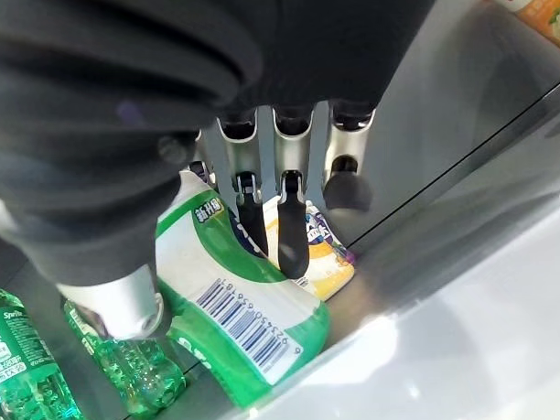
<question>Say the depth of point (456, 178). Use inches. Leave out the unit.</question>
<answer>13.4</answer>
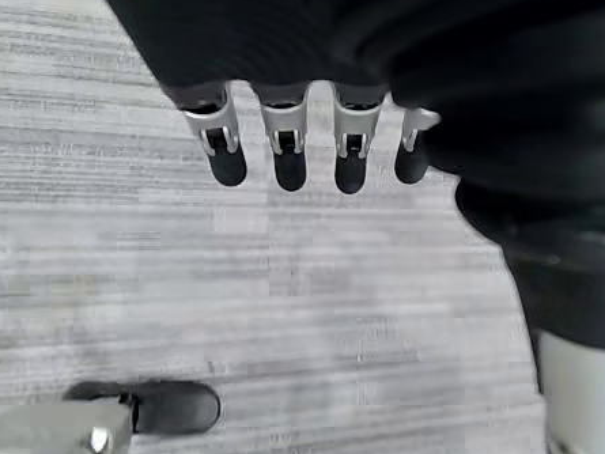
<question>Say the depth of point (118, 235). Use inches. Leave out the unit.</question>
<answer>23.4</answer>
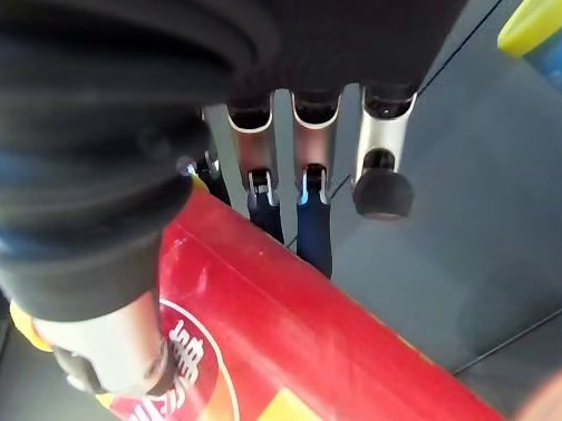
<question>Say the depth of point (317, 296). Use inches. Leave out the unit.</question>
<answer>4.7</answer>
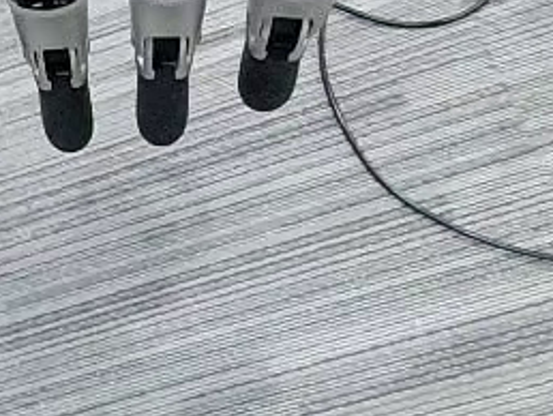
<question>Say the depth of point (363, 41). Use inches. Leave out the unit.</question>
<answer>26.9</answer>
